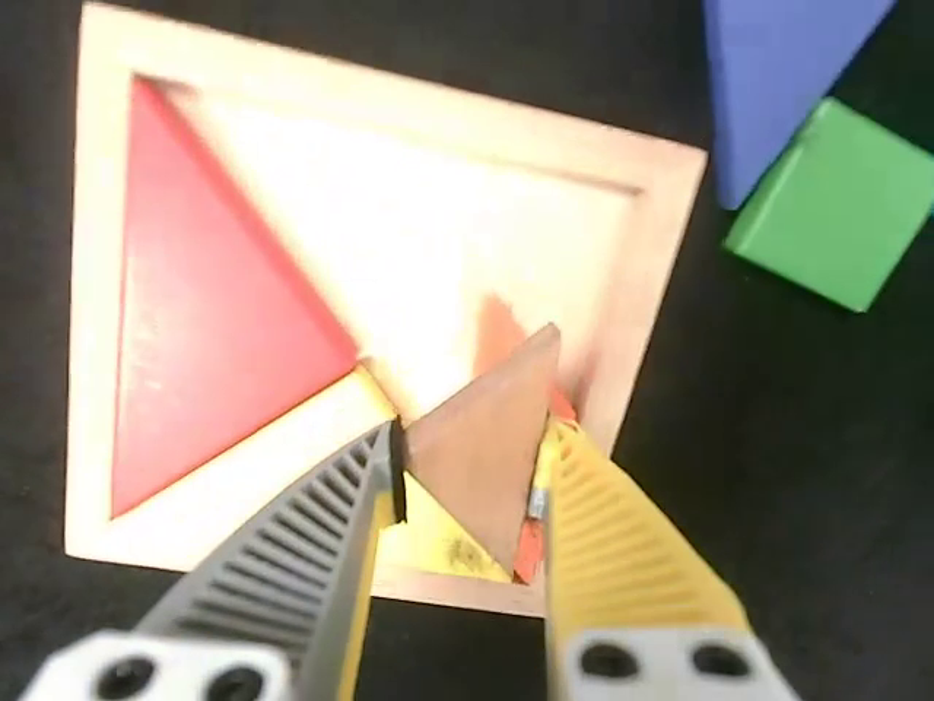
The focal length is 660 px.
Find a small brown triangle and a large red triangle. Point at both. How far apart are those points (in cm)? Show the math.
Small brown triangle: at (496, 411), depth ≈ 12.3 cm
Large red triangle: at (206, 307), depth ≈ 14.0 cm
Difference across the image ≈ 6.3 cm
Depth difference = 14.0 - 12.3 = 1.7 cm
Straight-line distance = √(difference across the image² + depth difference²) = √(6.3² + 1.7²) = 6.5 cm
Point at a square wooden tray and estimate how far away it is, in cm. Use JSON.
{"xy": [381, 102], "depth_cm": 13.1}
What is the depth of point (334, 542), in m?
0.10
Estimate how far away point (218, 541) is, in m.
0.16
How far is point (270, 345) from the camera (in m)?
0.14
